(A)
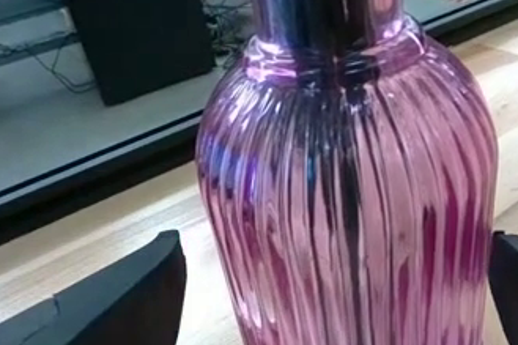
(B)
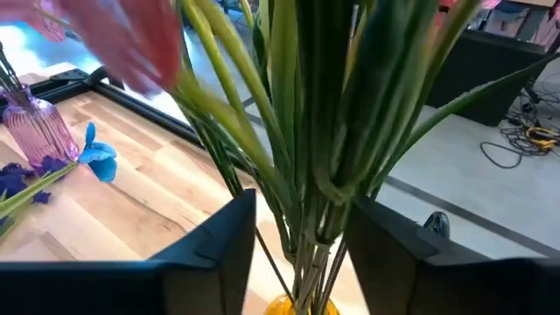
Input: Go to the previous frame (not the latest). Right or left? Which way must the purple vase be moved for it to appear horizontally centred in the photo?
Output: left
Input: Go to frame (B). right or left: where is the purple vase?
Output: left
